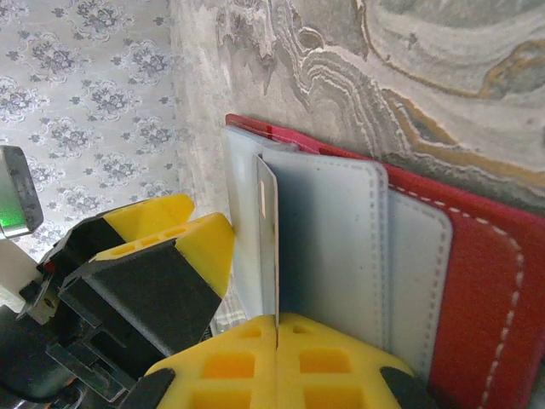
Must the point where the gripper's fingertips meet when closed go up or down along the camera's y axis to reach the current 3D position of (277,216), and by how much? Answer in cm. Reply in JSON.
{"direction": "up", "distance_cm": 3.2}

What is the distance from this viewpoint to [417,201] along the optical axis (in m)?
0.059

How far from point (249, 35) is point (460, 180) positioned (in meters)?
0.125

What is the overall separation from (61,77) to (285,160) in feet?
1.713

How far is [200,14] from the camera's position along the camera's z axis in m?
0.247

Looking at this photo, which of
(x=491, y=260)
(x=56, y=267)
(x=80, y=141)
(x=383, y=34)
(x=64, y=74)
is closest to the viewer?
(x=491, y=260)

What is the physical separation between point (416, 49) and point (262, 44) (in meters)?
0.088

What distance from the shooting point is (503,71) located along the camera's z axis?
0.155ft

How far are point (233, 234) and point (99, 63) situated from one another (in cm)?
45.7

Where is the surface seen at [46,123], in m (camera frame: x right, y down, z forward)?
(-0.346, -0.123, 0.502)

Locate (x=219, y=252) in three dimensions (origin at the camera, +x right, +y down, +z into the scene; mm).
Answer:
(-26, 23, 158)

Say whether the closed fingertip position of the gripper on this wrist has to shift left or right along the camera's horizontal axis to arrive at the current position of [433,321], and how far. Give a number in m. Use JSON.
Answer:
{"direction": "right", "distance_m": 0.028}

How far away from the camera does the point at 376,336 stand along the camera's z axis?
74 millimetres

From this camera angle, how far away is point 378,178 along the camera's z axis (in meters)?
0.066

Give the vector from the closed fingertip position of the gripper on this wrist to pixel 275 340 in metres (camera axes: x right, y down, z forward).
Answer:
(-0.001, -0.005, -0.018)

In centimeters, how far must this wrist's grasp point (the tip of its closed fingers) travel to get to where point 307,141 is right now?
5.6

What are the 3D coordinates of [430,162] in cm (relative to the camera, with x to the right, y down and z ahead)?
(2.9, -0.8, 6.1)

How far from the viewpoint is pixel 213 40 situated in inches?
8.55

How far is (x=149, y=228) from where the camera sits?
0.815 ft

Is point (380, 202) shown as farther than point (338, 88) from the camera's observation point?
No

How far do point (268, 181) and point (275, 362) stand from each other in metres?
0.054

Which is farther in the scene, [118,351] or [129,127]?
[129,127]

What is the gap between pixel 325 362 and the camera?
0.237 ft

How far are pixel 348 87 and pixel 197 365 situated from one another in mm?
72

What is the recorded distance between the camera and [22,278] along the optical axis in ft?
0.568

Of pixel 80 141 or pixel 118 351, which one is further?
pixel 80 141

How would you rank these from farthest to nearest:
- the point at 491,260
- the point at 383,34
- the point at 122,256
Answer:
the point at 122,256
the point at 383,34
the point at 491,260
